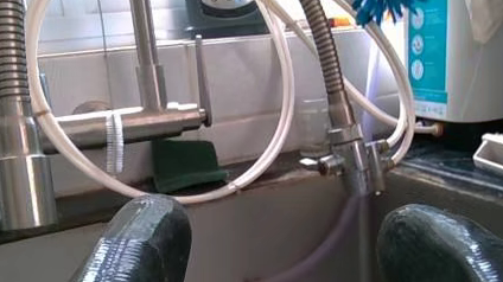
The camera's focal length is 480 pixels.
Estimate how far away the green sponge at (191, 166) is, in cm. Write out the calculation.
Physical span ≈ 6.2 cm
Edges: (153, 166), (220, 166)
Span in pixels = 220 - 153 = 67 px
Depth = focal length · physical span / span in pixels = 480 · 6.2 / 67 = 44.4 cm
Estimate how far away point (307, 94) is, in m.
0.489
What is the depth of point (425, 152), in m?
0.461
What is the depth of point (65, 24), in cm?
43.0
